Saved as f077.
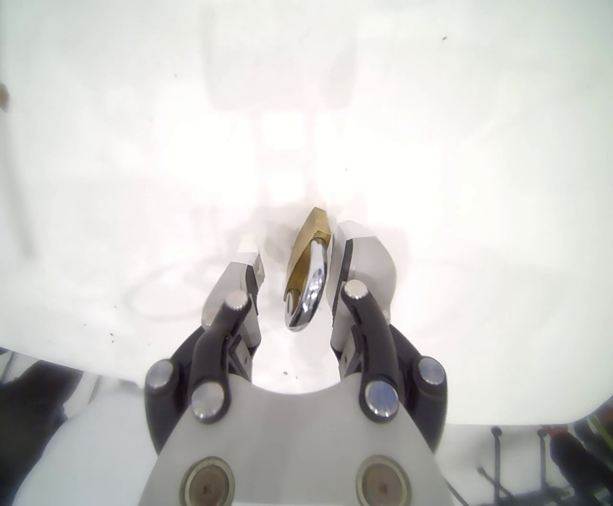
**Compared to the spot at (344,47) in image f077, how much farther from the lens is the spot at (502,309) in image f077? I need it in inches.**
The spot at (502,309) in image f077 is more remote from the camera than the spot at (344,47) in image f077 by 2.6 inches.

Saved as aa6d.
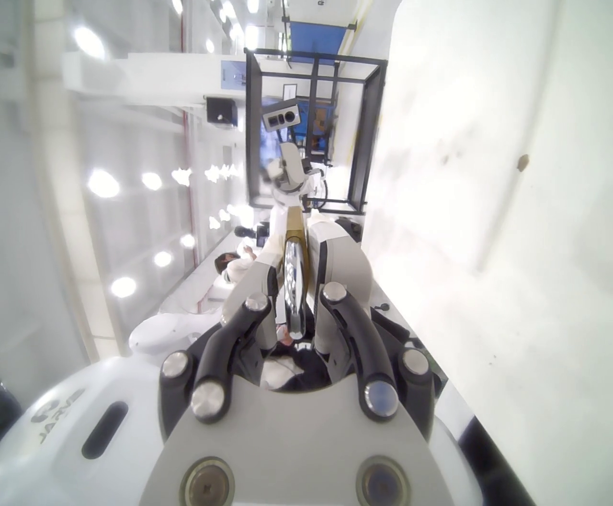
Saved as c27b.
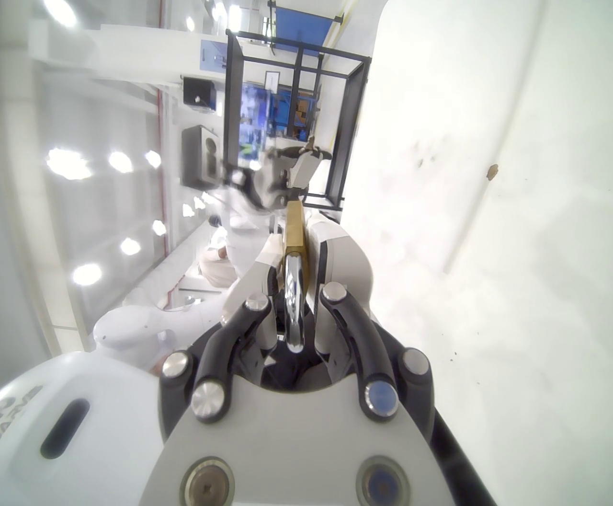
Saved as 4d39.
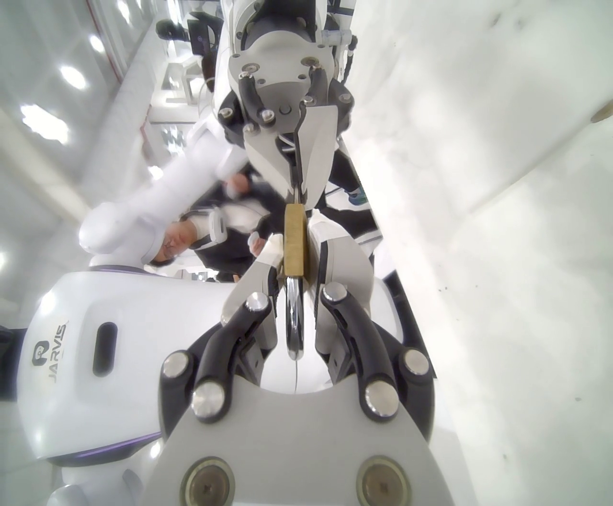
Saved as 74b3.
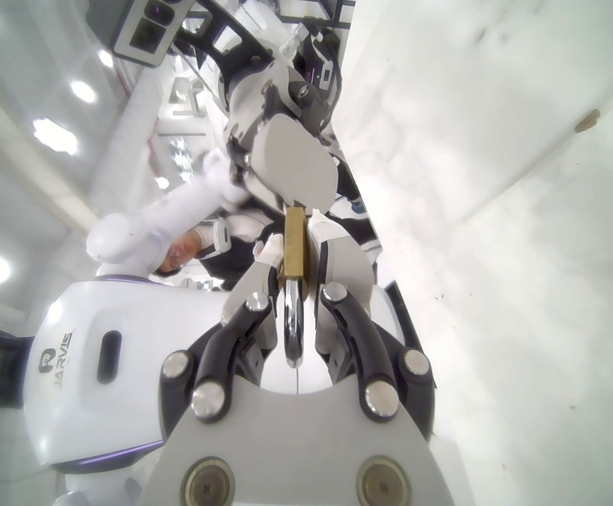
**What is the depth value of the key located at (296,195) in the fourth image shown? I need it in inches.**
The camera is separated from the key located at (296,195) in the fourth image shown by 4.6 inches.

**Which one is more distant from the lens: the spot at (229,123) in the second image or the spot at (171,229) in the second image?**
Comparing how far the spot at (229,123) in the second image and the spot at (171,229) in the second image are from the camera, the farther is the spot at (171,229) in the second image.

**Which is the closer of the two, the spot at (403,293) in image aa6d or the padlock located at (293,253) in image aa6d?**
Of the spot at (403,293) in image aa6d and the padlock located at (293,253) in image aa6d, the shallower in depth is the padlock located at (293,253) in image aa6d.

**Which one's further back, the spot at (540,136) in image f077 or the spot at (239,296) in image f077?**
Given the spot at (540,136) in image f077 and the spot at (239,296) in image f077, the farther one from the lens is the spot at (540,136) in image f077.

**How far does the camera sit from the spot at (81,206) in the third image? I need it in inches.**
The camera sees the spot at (81,206) in the third image at a depth of 139.8 inches.

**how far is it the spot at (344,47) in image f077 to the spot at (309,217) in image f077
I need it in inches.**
From the spot at (344,47) in image f077 to the spot at (309,217) in image f077 it is 3.2 inches.

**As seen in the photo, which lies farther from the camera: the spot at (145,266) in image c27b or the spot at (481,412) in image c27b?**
Between the spot at (481,412) in image c27b and the spot at (145,266) in image c27b, the one that lies farther from the camera is the spot at (145,266) in image c27b.

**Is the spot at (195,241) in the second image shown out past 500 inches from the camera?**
No.

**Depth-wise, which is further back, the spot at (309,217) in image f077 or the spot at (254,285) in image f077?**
Ranking the spot at (309,217) in image f077 and the spot at (254,285) in image f077 by depth, the farther comes out as the spot at (309,217) in image f077.

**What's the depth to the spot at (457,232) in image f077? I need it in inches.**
The camera sees the spot at (457,232) in image f077 at a depth of 5.5 inches.

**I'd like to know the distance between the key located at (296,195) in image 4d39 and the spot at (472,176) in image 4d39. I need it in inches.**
The estimated distance from the spot at (472,176) in image 4d39 to the key located at (296,195) in image 4d39 is 6.8 inches.

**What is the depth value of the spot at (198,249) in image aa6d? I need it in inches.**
The spot at (198,249) in image aa6d is at a depth of 230.2 inches.

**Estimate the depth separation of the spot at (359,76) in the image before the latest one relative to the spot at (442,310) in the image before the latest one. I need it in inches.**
Depth-wise, the spot at (359,76) in the image before the latest one exceeds the spot at (442,310) in the image before the latest one by 5.1 inches.

